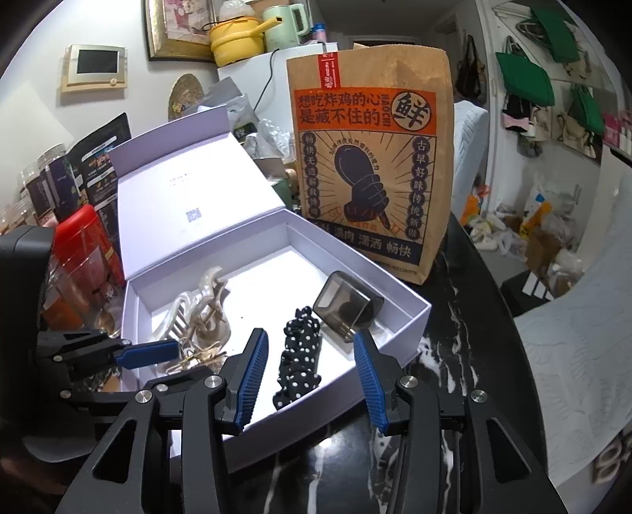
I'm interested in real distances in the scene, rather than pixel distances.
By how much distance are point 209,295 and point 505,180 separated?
2036 mm

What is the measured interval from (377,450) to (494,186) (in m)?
1.965

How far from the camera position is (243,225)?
0.921 feet

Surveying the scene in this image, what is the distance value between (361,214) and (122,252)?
0.291 m

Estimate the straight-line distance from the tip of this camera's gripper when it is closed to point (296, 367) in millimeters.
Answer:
46

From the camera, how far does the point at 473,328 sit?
0.187 meters

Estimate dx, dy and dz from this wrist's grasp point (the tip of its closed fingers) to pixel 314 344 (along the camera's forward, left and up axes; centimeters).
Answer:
(5.4, -0.1, -2.1)

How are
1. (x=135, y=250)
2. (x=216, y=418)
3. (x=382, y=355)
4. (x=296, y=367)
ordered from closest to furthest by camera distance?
(x=216, y=418), (x=382, y=355), (x=296, y=367), (x=135, y=250)

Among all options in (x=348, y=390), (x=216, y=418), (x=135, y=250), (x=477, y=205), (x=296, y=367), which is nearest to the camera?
(x=216, y=418)

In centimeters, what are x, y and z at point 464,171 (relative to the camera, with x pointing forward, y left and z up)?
(39.1, -30.8, 19.7)

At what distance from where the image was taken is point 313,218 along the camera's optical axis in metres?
0.277

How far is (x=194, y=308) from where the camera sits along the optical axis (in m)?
0.196

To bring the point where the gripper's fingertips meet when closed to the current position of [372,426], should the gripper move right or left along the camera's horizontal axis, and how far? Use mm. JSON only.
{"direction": "right", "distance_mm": 42}

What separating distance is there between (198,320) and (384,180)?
0.208 metres

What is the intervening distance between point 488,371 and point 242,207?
12.53 inches

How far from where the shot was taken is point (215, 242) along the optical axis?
27.0cm

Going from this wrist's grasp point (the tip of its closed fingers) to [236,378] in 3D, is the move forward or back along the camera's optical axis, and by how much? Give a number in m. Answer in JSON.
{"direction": "back", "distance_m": 0.049}

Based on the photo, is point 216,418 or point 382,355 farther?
point 382,355

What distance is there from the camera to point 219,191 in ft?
0.977

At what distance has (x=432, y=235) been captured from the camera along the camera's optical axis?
203 mm

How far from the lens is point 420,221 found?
20.1 centimetres

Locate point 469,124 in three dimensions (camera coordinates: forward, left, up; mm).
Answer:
(312, -285, 263)

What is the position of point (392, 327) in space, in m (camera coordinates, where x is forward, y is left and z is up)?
(0.194, -0.069, -0.049)

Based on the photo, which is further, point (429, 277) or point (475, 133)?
point (475, 133)

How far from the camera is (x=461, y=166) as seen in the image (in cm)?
37.8

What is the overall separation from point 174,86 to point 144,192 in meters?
0.390

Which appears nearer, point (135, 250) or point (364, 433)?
point (364, 433)
